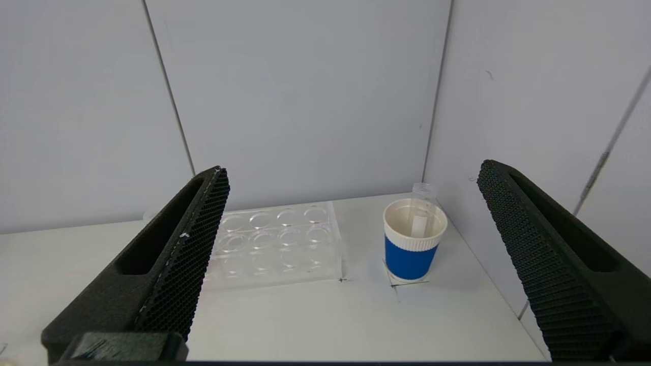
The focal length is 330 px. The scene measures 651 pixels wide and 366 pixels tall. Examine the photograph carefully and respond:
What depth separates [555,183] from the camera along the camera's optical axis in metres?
0.313

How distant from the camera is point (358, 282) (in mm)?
441

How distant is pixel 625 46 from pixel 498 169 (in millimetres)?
220

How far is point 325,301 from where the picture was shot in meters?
0.418

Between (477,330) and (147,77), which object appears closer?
(477,330)

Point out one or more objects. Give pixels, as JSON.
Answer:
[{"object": "empty clear tube", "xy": [421, 208]}]

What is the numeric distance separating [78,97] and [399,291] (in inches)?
19.71

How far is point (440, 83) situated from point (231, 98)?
0.318 metres

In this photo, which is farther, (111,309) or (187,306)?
(187,306)

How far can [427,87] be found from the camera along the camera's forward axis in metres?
0.516

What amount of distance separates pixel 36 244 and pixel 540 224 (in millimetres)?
668

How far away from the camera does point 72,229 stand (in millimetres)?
538

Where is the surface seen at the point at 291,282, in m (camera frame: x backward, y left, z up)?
(-0.442, 0.049, -0.127)

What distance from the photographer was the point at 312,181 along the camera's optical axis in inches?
22.89

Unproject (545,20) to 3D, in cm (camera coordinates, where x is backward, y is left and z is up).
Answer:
(-30.2, -20.0, 15.3)

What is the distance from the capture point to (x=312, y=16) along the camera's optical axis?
1.418 feet

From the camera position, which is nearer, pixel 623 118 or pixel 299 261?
pixel 623 118

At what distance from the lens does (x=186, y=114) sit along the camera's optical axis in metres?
0.479
